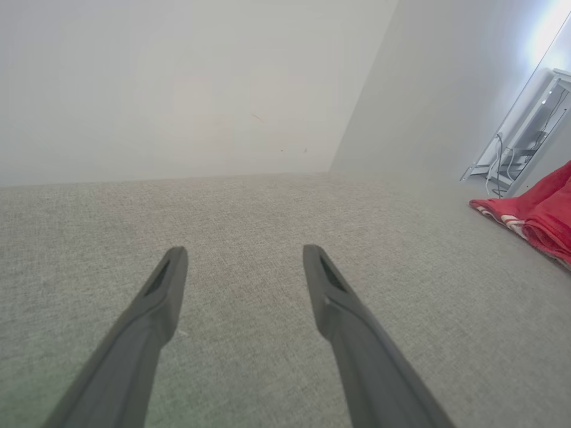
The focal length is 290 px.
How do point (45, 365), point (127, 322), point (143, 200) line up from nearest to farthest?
point (127, 322) < point (45, 365) < point (143, 200)

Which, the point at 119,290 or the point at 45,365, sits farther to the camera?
the point at 119,290

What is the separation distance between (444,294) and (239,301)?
0.153 m

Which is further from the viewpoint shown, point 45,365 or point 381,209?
point 381,209

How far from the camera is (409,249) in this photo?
0.272m

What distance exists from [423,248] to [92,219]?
279 mm

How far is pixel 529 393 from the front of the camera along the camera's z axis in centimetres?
18.0

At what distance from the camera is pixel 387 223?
1.017ft

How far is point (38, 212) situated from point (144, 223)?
0.261ft

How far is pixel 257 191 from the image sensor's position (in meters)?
0.302

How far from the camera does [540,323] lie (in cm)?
23.9

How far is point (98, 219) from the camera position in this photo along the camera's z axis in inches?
8.11

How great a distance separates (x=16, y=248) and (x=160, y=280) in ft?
0.503

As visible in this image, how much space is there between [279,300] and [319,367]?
0.141 ft

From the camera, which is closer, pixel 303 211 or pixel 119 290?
pixel 119 290

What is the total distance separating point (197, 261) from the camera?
0.190 metres

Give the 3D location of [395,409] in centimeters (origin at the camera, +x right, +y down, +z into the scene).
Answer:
(2.0, 3.6, 5.7)

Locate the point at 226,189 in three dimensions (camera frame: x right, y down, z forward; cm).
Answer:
(-5.9, -2.5, 29.2)

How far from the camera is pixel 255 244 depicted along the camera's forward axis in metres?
0.220

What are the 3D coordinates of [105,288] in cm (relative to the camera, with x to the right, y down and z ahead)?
(-10.1, 4.2, 15.5)

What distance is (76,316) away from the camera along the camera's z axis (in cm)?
13.7

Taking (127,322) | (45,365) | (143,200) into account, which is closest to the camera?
(127,322)

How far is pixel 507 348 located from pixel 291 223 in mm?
168
